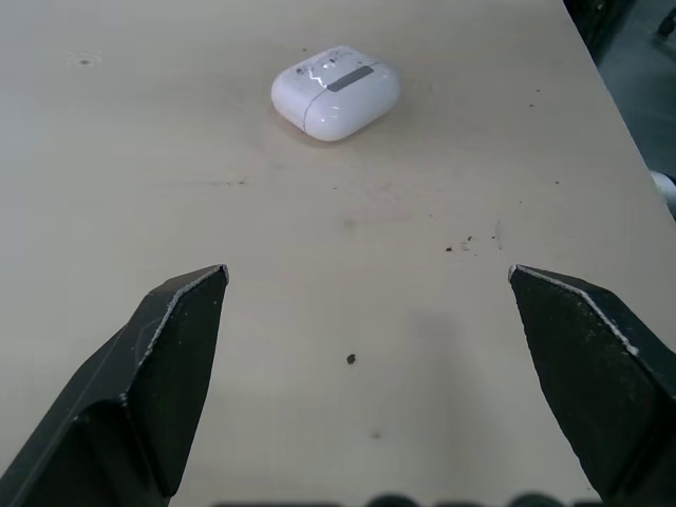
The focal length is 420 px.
the spot at [570, 413] depth value (mm): 77
the spot at [430, 222] vs the spot at [608, 313] closest: spot at [608, 313]
the spot at [153, 345] z-depth (mm): 64
the spot at [457, 257] camera depth (mm): 144
the spot at [373, 467] camera range (mm): 102
the spot at [153, 345] to the spot at [570, 413] straight line (mm): 75
the spot at [395, 315] camera distance (mm): 129
